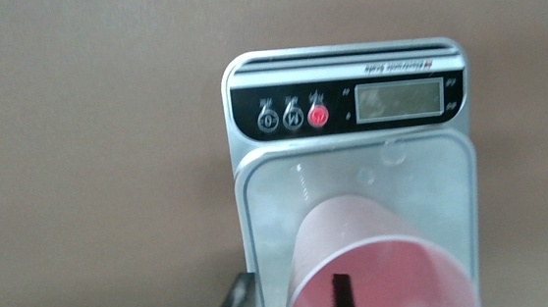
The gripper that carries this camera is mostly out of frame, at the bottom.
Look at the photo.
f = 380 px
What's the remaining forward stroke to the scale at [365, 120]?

5.9 cm

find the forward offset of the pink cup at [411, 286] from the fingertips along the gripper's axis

3.1 cm

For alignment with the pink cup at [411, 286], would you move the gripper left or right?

Right

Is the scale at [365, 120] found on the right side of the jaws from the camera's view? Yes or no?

Yes

